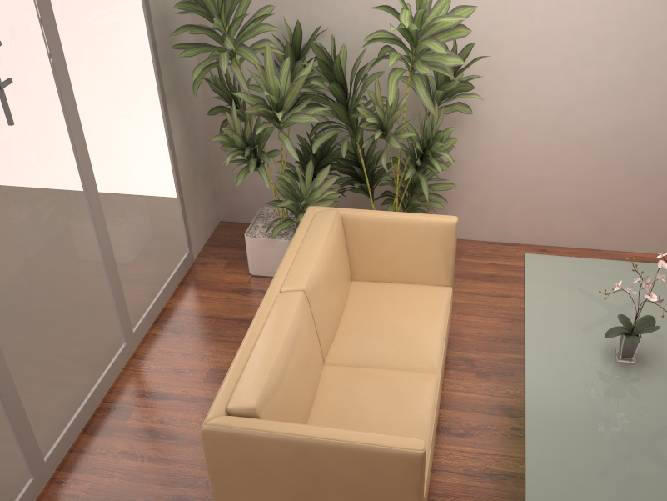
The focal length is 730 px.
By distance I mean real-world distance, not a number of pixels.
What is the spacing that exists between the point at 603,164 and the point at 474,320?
139cm

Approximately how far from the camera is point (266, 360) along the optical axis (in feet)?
9.97

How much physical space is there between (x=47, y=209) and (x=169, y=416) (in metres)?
1.27

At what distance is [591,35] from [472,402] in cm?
232

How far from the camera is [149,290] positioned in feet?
15.0

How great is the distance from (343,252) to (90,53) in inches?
64.3

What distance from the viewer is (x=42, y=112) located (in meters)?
3.38

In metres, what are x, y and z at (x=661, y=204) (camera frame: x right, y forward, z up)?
(2.21, 4.94, 0.31)

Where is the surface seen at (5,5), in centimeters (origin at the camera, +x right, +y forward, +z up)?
(-134, 310, 100)

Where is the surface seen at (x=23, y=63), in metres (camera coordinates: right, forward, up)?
(-1.33, 3.23, 0.80)

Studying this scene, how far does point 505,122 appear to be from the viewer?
487cm

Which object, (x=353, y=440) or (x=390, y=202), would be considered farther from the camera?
(x=390, y=202)

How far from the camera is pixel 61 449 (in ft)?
12.1

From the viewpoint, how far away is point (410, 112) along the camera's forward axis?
4.97 meters

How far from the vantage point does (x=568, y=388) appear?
10.6 feet

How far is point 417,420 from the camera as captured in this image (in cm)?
327

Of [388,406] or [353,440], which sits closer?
[353,440]

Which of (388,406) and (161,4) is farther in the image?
(161,4)

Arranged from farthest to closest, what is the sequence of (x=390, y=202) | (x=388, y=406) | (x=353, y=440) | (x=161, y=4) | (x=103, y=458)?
(x=390, y=202)
(x=161, y=4)
(x=103, y=458)
(x=388, y=406)
(x=353, y=440)

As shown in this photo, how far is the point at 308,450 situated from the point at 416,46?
90.0 inches

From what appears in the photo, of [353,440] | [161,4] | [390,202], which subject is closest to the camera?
[353,440]

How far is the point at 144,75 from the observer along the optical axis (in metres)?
4.34

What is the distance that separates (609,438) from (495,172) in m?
2.48
